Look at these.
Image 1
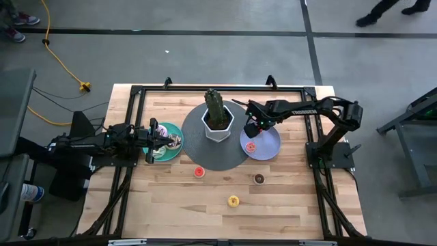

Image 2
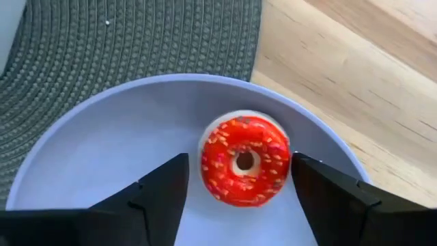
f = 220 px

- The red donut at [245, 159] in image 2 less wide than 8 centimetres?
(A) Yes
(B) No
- A
